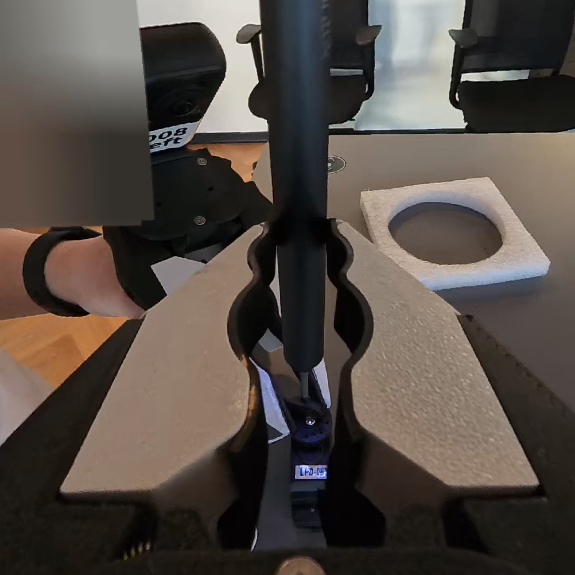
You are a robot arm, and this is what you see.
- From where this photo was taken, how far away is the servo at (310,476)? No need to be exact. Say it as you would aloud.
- Nine inches.
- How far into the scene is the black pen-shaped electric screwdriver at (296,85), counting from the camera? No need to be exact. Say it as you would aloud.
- Four inches.
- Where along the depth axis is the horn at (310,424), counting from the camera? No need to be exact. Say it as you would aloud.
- Nine inches.
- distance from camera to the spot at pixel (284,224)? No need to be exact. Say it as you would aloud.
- Five inches.
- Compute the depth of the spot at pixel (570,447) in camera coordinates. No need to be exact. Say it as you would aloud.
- Three inches.
